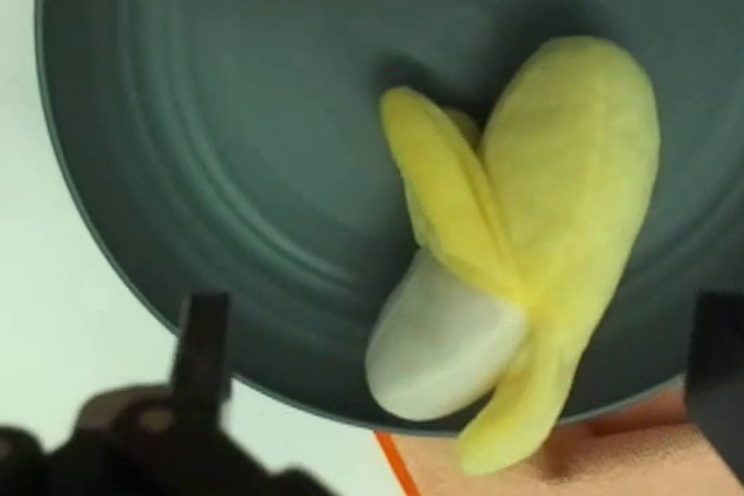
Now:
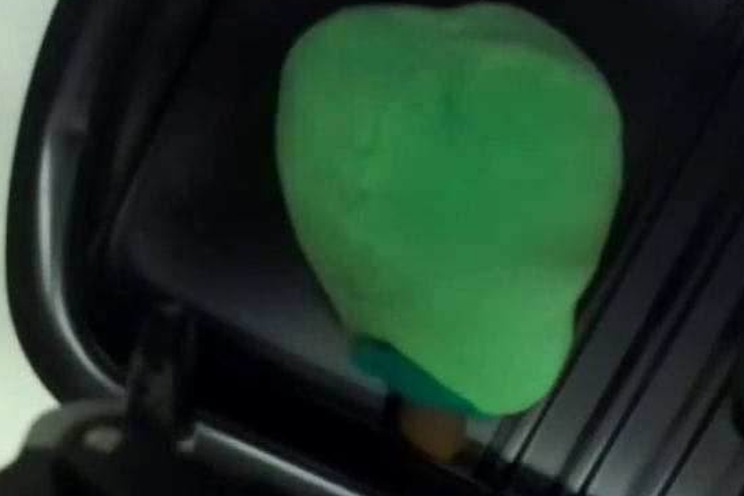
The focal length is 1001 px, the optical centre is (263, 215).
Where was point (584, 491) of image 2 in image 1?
out of view
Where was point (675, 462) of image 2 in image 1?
out of view
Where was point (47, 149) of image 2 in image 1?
out of view
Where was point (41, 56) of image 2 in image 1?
out of view
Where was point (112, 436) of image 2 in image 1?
on the gripper
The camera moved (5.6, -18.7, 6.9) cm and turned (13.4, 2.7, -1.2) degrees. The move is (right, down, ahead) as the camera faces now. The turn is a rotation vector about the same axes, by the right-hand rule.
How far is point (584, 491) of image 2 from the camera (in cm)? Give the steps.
In image 1: out of view, so can't triangulate
Depth: about 23.3 cm
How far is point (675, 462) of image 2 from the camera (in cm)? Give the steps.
In image 1: out of view, so can't triangulate
Depth: about 23.3 cm
